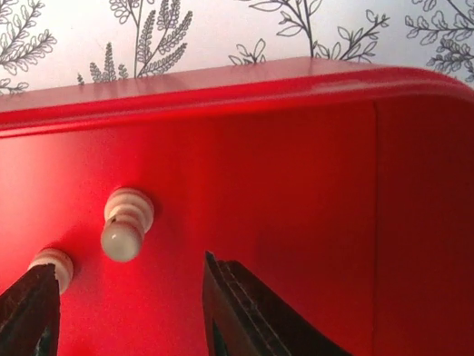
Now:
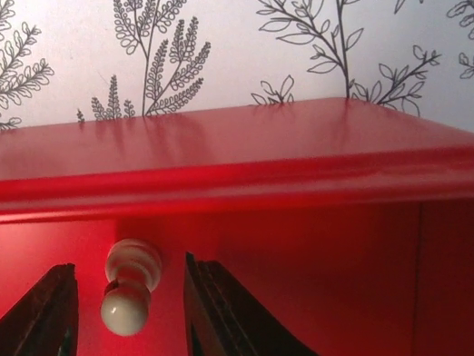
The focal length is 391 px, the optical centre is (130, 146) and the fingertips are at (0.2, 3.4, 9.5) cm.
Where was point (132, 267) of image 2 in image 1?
[129, 208]
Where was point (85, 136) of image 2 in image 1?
[84, 96]
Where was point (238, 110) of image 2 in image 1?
[217, 70]
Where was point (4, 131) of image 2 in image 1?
[13, 94]
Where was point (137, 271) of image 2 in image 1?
[134, 211]
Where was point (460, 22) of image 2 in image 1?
out of view
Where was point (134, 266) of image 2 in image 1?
[131, 208]
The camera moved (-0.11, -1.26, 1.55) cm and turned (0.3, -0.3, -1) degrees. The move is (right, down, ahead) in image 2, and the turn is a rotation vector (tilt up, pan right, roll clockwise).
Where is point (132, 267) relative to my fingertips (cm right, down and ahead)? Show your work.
Match in image 1: (129, 208)
Lens distortion: small
With the camera's turn undone = (129, 208) rotated by (-0.3, 0.3, 1) degrees = (130, 210)
Disparity in y = 210 - 267 = -57 px
Pixels from centre = 210 - 146 = 64 px
Depth = (focal length · move down - pixels from centre · move ahead) / disparity = (391 · (-1.26) - 64 · 1.55) / (-57) = (-492.66 - 99.2) / (-57) = -591.86 / (-57) = 10.4 cm
Right of the camera = (x - centre x) · depth / focal length = (132 - 130) · 10.4 / 391 = 0.1 cm
Down from the camera = (y - centre y) · depth / focal length = (267 - 146) · 10.4 / 391 = 3.2 cm
Offset = (right, down, depth) - fingertips = (0.1, 3.2, 10.4) - (0.2, 3.4, 9.5) = (-0.1, -0.2, 0.9) cm
Would the fingertips close on that exact spot? maybe
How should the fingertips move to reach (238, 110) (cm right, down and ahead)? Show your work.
Match in image 1: (217, 70)
Lens distortion: small
With the camera's turn undone = (217, 70) rotated by (-0.3, 0.3, 1) degrees = (220, 74)
Disparity in y = 74 - 110 = -36 px
Pixels from centre = 74 - 146 = -72 px
Depth = (focal length · move down - pixels from centre · move ahead) / disparity = (391 · (-1.26) - (-72) · 1.55) / (-36) = (-492.66 - (-111.6)) / (-36) = -381.06 / (-36) = 10.6 cm
Right of the camera = (x - centre x) · depth / focal length = (238 - 130) · 10.6 / 391 = 2.9 cm
Down from the camera = (y - centre y) · depth / focal length = (110 - 146) · 10.6 / 391 = -1.0 cm
Offset = (right, down, depth) - fingertips = (2.9, -1.0, 10.6) - (0.2, 3.4, 9.5) = (2.7, -4.4, 1.1) cm
Would the fingertips close on that exact spot? no
